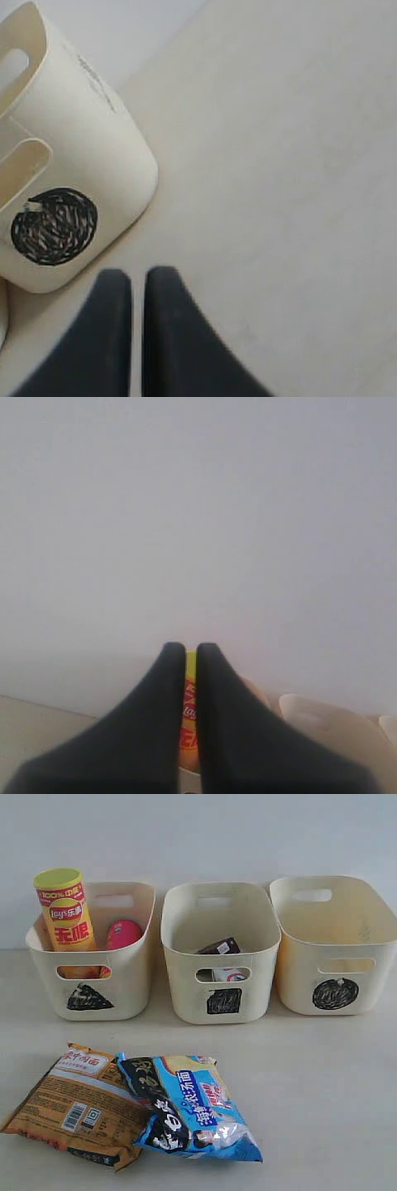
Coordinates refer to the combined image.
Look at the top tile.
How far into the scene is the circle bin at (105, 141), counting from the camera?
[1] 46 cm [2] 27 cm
1
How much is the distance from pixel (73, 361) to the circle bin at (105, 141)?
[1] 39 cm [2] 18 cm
1
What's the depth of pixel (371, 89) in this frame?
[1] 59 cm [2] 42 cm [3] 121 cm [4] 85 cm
2
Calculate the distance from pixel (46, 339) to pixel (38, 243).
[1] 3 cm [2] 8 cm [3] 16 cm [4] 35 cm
2
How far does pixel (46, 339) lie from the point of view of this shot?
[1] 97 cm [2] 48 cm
2
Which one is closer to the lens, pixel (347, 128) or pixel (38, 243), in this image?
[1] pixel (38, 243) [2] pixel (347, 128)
2
